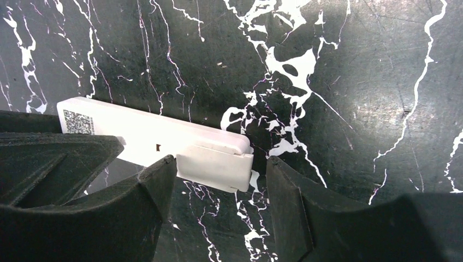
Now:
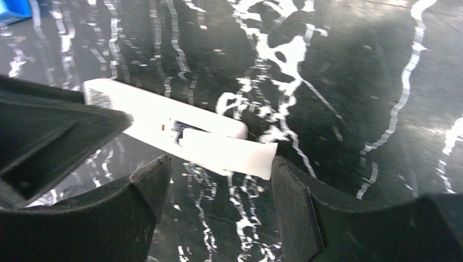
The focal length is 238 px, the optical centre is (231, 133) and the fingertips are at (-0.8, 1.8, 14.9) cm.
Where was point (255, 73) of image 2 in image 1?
[264, 87]
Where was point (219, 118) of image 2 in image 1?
[221, 134]
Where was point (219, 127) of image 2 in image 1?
[221, 142]
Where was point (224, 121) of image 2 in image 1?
[227, 136]
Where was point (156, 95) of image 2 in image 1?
[147, 114]
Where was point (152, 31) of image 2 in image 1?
[140, 43]
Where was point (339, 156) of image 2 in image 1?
[350, 164]
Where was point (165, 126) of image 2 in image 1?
[161, 146]
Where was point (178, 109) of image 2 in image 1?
[174, 127]
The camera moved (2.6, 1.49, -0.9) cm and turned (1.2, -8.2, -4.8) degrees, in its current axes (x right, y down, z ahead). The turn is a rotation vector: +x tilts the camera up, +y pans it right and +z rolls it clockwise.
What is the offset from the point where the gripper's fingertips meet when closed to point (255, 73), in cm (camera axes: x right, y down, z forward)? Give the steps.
Match in image 1: (264, 87)
Lens distortion: small
Corrected for the turn = (264, 87) rotated by (-1.2, 8.2, 4.8) degrees = (303, 95)
Disparity in x = 303 − 255 = 48 px
Pixels from centre = 303 − 231 = 72 px
Depth = (focal length × move right − pixels from centre × move ahead) / disparity = (238 × 2.6 − 72 × (-0.9)) / 48 = (618.8 − (-64.8)) / 48 = 683.6 / 48 = 14.2 cm
Right of the camera = (x − centre x) × depth / focal length = (255 − 231) × 14.2 / 238 = 1.4 cm
Down from the camera = (y − centre y) × depth / focal length = (73 − 133) × 14.2 / 238 = -3.6 cm
From the fingertips = (right, down, depth) − fingertips = (1.4, -3.6, 14.2) − (-0.8, 1.8, 14.9) = (2.2, -5.4, -0.7) cm
Would the fingertips close on that exact spot? no
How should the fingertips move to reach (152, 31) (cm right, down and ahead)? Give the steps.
Match in image 1: (140, 43)
Lens distortion: small
Corrected for the turn = (140, 43) rotated by (-1.2, 8.2, 4.8) degrees = (185, 47)
Disparity in x = 185 − 152 = 33 px
Pixels from centre = 185 − 231 = -46 px
Depth = (focal length × move right − pixels from centre × move ahead) / disparity = (238 × 2.6 − (-46) × (-0.9)) / 33 = (618.8 − 41.4) / 33 = 577.4 / 33 = 17.5 cm
Right of the camera = (x − centre x) × depth / focal length = (152 − 231) × 17.5 / 238 = -5.8 cm
Down from the camera = (y − centre y) × depth / focal length = (31 − 133) × 17.5 / 238 = -7.5 cm
From the fingertips = (right, down, depth) − fingertips = (-5.8, -7.5, 17.5) − (-0.8, 1.8, 14.9) = (-5.0, -9.3, 2.6) cm
Would the fingertips close on that exact spot? no
